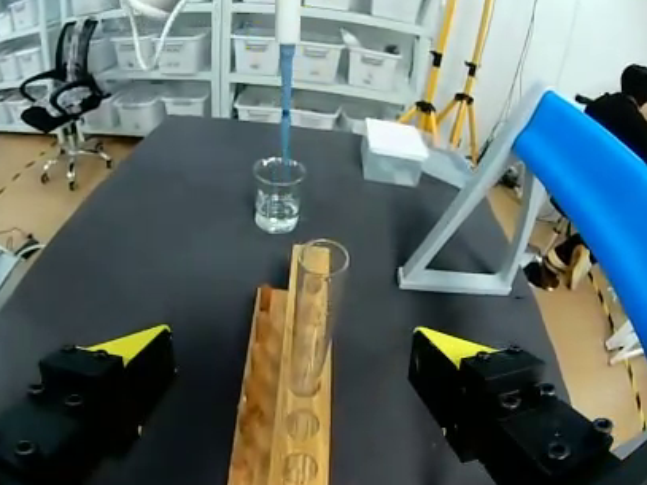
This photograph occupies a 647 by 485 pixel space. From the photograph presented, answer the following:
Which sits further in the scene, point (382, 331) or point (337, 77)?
point (337, 77)

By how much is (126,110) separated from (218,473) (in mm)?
2182

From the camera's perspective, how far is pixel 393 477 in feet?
0.769

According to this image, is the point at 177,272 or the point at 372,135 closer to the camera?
the point at 177,272

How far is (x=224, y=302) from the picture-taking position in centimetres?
35.1

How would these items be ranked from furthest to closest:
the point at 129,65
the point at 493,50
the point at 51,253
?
the point at 493,50 → the point at 129,65 → the point at 51,253

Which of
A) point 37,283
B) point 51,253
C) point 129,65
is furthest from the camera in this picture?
point 129,65

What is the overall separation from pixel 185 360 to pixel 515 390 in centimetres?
29.6

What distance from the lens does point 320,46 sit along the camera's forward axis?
4.943ft

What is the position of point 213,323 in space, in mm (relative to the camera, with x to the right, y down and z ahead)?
(-112, 86, 329)

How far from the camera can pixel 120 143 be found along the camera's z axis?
197.4 centimetres

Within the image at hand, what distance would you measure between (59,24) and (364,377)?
275.5 centimetres

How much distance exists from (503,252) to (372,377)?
0.312 m

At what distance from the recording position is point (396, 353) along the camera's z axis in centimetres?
33.3

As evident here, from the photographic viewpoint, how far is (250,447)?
0.231 m

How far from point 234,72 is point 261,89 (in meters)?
0.366

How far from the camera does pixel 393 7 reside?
4.582ft

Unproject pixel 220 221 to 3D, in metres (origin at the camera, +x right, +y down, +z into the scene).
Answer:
(-0.141, -0.028, 0.445)

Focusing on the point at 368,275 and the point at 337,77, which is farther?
the point at 337,77

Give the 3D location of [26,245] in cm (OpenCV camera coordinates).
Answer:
(-145.4, 5.5, 117.3)

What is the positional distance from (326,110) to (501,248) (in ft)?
5.906

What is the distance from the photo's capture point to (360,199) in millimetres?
529

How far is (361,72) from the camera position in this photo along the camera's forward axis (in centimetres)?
166.0
